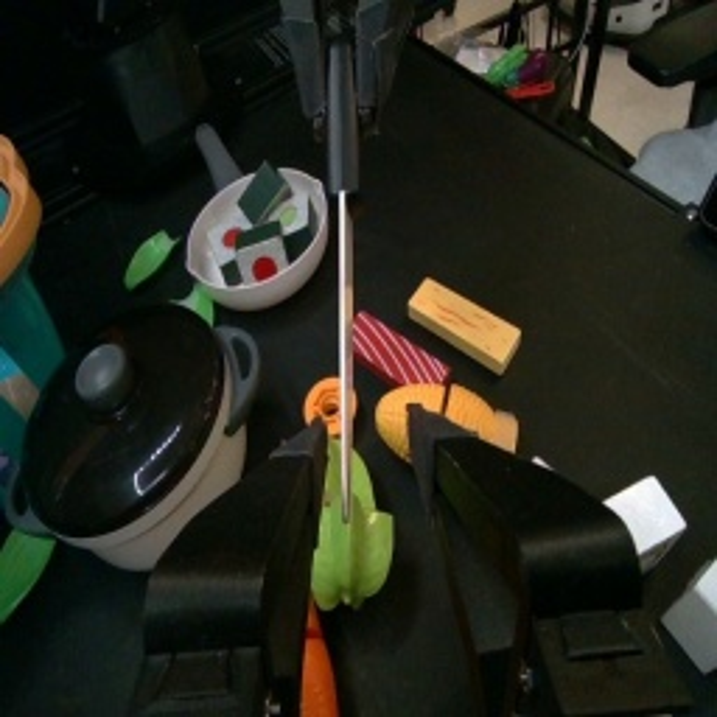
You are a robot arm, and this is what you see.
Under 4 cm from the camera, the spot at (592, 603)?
no

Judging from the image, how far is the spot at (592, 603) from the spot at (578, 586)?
0.3 cm

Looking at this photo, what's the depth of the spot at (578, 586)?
7.1 cm

